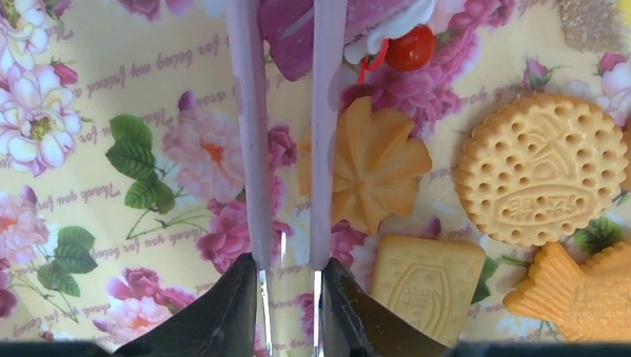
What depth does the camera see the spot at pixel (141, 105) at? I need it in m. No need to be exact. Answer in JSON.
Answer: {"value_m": 0.15}
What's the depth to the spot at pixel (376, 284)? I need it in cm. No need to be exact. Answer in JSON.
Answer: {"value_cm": 16}
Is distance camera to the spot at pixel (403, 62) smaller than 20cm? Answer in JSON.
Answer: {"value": true}
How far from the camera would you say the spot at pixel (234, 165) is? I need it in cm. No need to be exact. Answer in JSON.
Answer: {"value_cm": 15}
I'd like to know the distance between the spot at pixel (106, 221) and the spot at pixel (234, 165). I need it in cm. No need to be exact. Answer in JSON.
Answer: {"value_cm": 6}
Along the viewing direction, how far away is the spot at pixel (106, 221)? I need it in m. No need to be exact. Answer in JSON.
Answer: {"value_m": 0.16}
